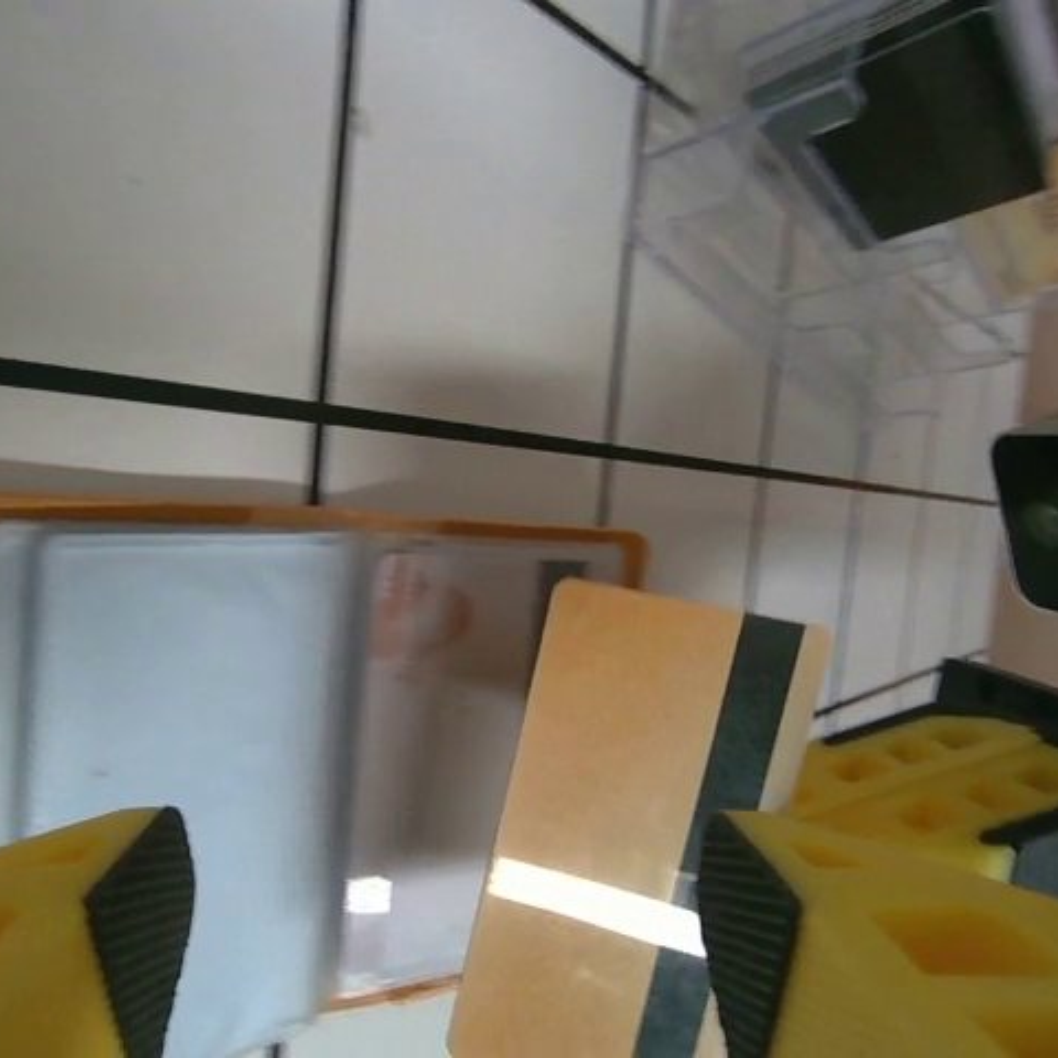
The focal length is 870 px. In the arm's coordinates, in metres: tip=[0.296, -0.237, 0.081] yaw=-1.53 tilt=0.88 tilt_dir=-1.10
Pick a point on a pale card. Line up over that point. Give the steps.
Pale card: at (175, 730)
Going straight down, the gripper lands at: (151, 718)
Offset right in the image ≈ 0.004 m
Offset up in the image ≈ -0.003 m
Image right, in the arm's axes = (cos(yaw), sin(yaw)) = (cos(-1.53), sin(-1.53)) = (0.041, -0.999)
Image up, in the arm's axes = (-sin(yaw), cos(yaw)) = (0.999, 0.041)
Move = offset right × image right + offset up × image up = 0.004 × (0.041, -0.999) + (-0.003) × (0.999, 0.041) = (-0.003, -0.004) m
Target = tip + move = (0.296, -0.237) + (-0.003, -0.004) = (0.293, -0.241) m
Distance to move = √((-0.003)² + (-0.004)²) = 0.005 m
Lined up before the move (within 0.02 m)? 0.005 < 0.02, so yes
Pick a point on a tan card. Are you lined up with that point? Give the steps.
Tan card: at (635, 838)
Going straight down, the gripper lands at: (151, 718)
Offset right in the image ≈ 0.064 m
Offset up in the image ≈ -0.027 m
Image right, in the arm's axes = (cos(yaw), sin(yaw)) = (cos(-1.53), sin(-1.53)) = (0.041, -0.999)
Image up, in the arm's axes = (-sin(yaw), cos(yaw)) = (0.999, 0.041)
Move = offset right × image right + offset up × image up = 0.064 × (0.041, -0.999) + (-0.027) × (0.999, 0.041) = (-0.024, -0.065) m
Target = tip + move = (0.296, -0.237) + (-0.024, -0.065) = (0.272, -0.302) m
Distance to move = √((-0.024)² + (-0.065)²) = 0.069 m
Lined up (within 0.02 m)? 0.069 ≥ 0.02, so no
